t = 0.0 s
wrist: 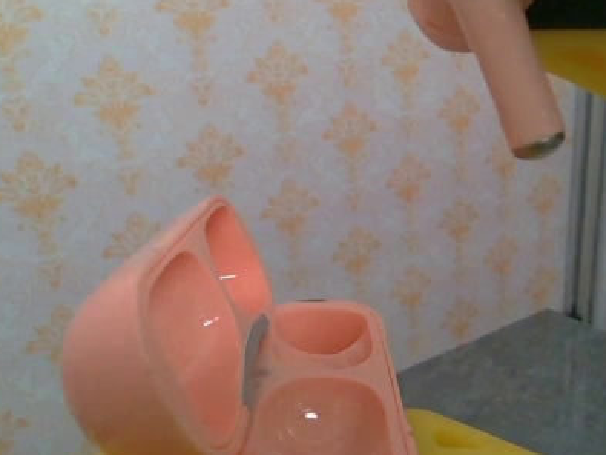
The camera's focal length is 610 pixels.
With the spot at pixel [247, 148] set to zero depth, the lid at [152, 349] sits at -47.4 cm.
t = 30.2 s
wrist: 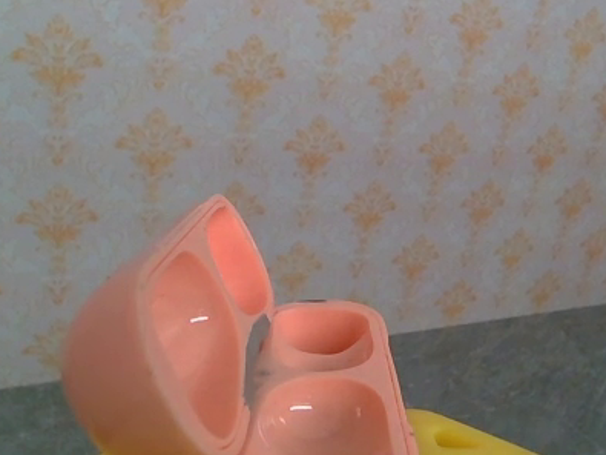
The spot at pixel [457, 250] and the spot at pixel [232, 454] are 63.2 cm apart.
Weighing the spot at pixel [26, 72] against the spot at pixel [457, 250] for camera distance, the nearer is the spot at pixel [26, 72].
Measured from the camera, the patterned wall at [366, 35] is 51.1 cm away.
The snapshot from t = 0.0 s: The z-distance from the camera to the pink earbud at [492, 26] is 6.0 cm.
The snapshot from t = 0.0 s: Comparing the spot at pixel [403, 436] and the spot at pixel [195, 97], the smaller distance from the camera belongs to the spot at pixel [403, 436].
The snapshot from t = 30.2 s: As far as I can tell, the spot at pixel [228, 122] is 49.7 cm from the camera.
